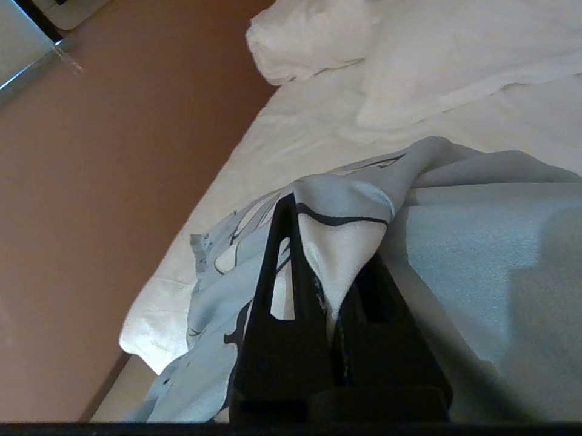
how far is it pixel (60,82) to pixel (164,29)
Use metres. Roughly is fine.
I'd say 0.6 metres.
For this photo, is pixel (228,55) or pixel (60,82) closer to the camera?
Pixel (60,82) is nearer.
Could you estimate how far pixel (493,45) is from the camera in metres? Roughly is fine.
Around 0.7 metres.
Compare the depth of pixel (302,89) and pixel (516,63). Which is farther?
Pixel (302,89) is further.
